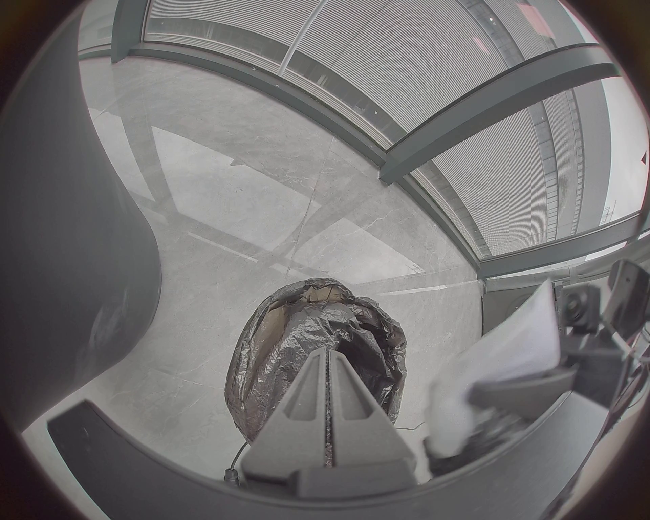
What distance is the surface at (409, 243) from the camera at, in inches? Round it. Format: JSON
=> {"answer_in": 29}
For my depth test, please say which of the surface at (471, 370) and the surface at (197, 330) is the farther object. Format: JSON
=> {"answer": "surface at (471, 370)"}
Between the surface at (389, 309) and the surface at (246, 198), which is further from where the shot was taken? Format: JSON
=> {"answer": "surface at (389, 309)"}
